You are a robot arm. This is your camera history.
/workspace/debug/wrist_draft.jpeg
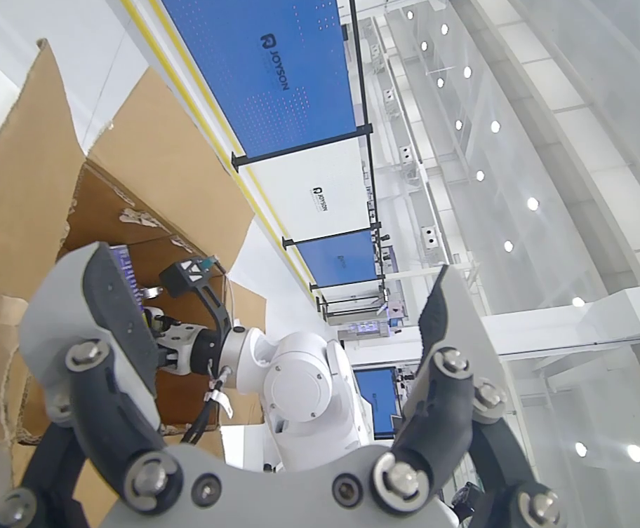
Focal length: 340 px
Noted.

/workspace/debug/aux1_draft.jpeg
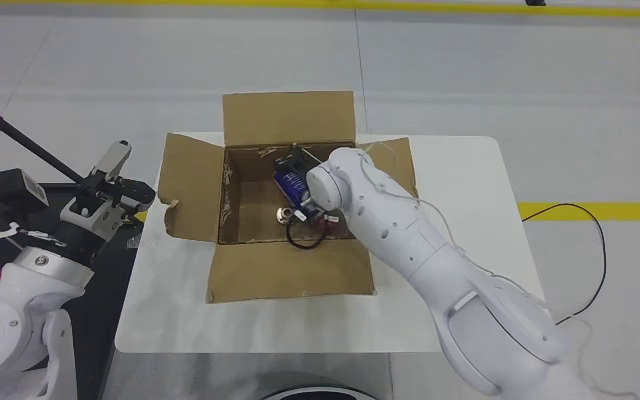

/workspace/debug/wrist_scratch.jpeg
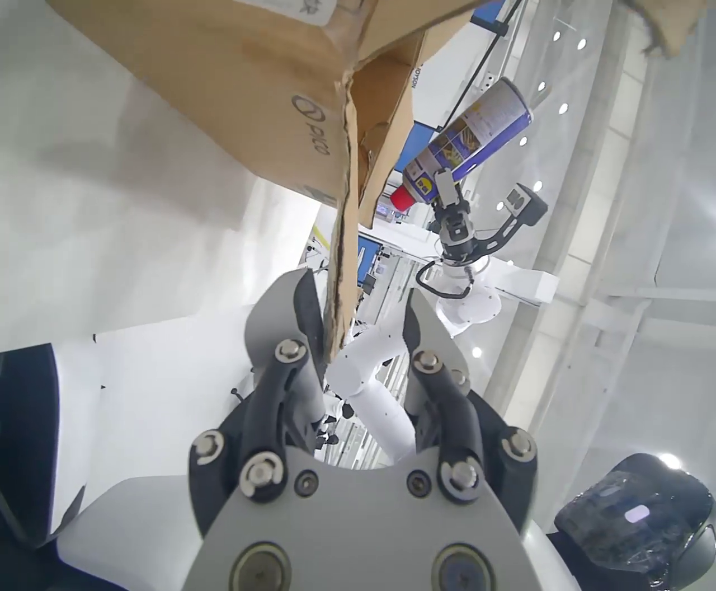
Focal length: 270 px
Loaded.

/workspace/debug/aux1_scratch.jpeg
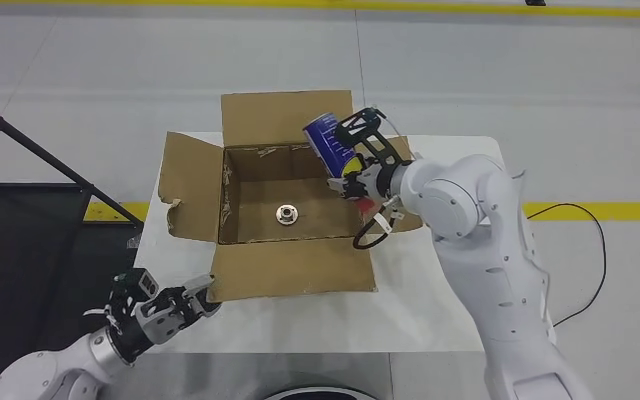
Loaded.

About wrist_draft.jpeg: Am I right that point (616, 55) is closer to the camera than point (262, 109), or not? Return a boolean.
False
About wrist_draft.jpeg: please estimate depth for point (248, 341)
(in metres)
0.39
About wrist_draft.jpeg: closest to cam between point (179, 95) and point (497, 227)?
point (179, 95)
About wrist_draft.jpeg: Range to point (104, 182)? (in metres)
0.30
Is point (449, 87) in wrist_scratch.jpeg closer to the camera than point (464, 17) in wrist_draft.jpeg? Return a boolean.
True
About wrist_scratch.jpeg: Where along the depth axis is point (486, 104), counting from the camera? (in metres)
0.30
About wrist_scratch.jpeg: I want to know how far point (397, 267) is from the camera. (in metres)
7.02
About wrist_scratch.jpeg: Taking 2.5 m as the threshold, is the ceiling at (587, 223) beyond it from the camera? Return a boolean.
True
